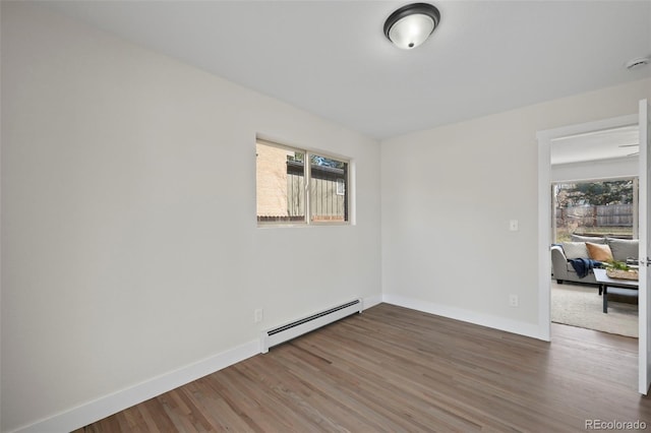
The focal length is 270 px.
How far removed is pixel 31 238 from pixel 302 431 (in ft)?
6.12

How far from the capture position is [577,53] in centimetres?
196

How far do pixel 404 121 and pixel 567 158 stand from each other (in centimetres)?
459

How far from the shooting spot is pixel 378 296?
4.03m

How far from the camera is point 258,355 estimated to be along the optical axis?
8.18ft

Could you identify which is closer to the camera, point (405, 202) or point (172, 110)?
point (172, 110)

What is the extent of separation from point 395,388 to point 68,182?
2.51 m

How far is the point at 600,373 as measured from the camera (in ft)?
7.03

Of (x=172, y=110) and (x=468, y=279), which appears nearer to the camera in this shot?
(x=172, y=110)

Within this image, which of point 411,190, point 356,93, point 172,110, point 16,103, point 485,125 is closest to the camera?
point 16,103

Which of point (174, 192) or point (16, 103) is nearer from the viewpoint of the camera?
point (16, 103)

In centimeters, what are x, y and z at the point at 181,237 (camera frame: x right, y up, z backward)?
(-108, -16, -207)

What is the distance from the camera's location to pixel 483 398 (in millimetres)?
1869

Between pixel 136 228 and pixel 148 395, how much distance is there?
1152 mm

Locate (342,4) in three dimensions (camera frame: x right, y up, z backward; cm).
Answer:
(9, 117, -152)

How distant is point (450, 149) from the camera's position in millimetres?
3438

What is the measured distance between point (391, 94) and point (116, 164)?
2.30 metres

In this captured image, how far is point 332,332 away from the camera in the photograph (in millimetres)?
2990

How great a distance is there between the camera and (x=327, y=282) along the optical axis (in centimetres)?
325

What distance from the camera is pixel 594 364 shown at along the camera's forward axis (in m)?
2.29

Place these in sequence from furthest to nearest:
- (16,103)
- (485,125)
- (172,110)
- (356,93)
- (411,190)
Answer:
1. (411,190)
2. (485,125)
3. (356,93)
4. (172,110)
5. (16,103)

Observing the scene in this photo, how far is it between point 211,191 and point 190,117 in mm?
586

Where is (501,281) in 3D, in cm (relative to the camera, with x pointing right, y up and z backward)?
(197, -72, -306)
